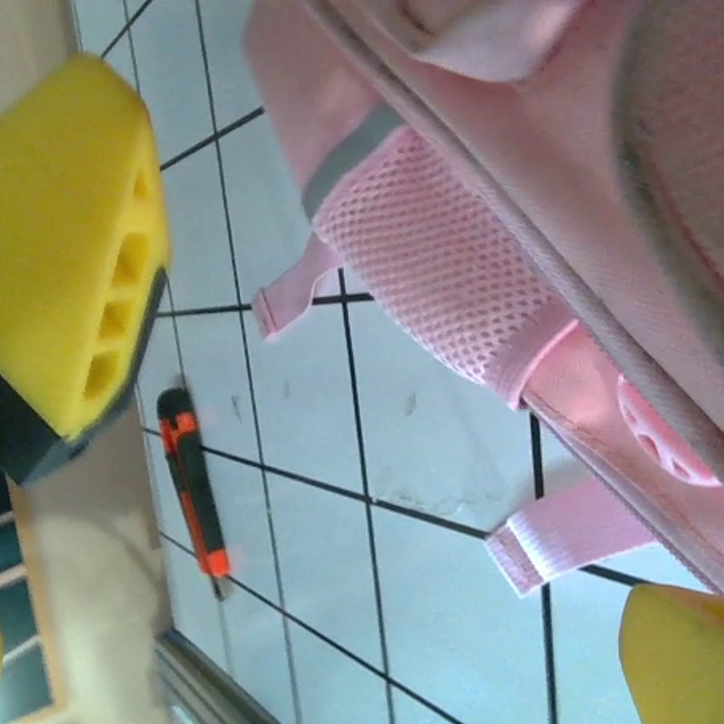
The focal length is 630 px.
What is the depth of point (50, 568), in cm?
60.5
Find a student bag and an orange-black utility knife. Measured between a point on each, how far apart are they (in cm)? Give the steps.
Student bag: pixel (547, 192), depth ≈ 12.9 cm
Orange-black utility knife: pixel (192, 480), depth ≈ 46.6 cm
Difference across the image ≈ 16.4 cm
Depth difference = 46.6 − 12.9 = 33.7 cm
Total distance = √(difference across the image² + depth difference²) = √(16.4² + 33.7²) = 37.5 cm
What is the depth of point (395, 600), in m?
0.312
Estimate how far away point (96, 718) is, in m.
0.643
